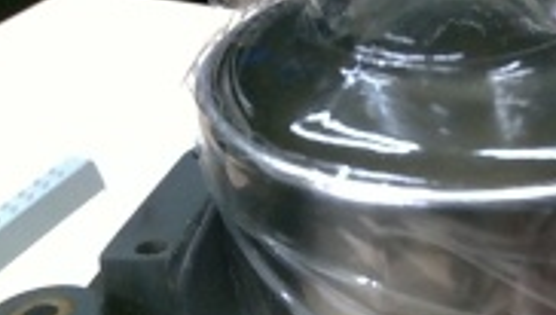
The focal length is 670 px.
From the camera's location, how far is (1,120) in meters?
0.43

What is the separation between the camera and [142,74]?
45.6 cm

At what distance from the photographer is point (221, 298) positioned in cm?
8.6

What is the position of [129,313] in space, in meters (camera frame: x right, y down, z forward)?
(-0.015, 0.017, 0.075)

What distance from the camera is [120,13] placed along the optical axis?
0.54 meters

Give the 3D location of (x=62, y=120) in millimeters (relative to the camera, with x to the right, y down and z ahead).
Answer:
(-126, -22, 423)

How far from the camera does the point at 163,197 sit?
3.45 inches

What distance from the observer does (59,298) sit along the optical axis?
0.246 ft

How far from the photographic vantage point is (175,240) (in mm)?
77

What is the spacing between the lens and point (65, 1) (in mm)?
573

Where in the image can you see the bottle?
(462, 233)
